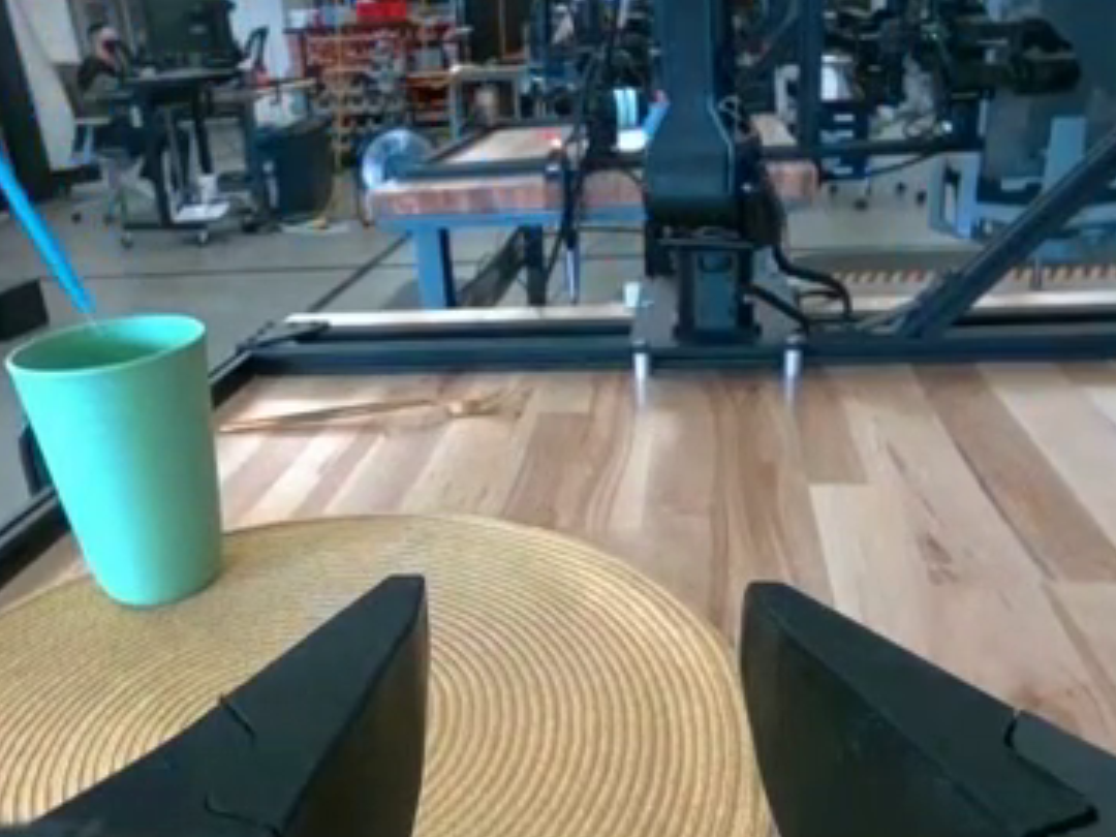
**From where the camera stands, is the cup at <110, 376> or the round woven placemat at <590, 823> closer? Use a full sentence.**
For the cup at <110, 376> versus the round woven placemat at <590, 823>, closer to the camera is the round woven placemat.

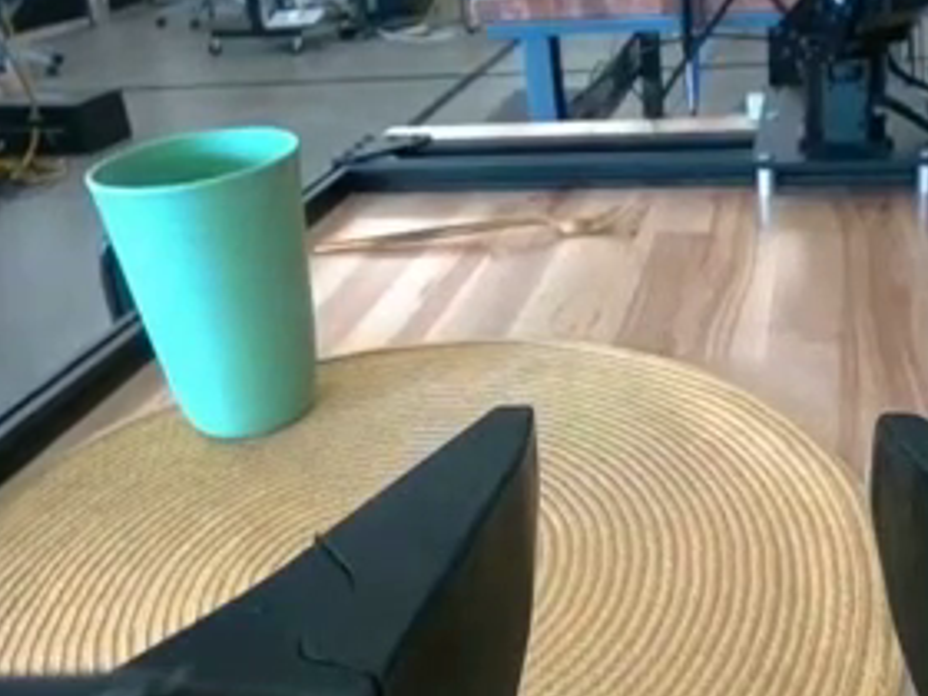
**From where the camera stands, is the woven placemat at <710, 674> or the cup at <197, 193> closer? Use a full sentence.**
For the woven placemat at <710, 674> versus the cup at <197, 193>, closer to the camera is the woven placemat.

